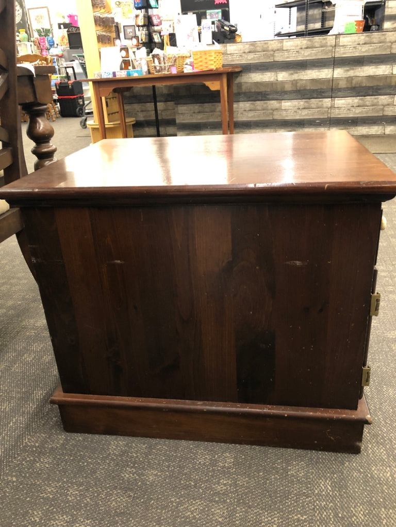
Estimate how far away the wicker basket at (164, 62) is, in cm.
337.7
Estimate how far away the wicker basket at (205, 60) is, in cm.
328.5
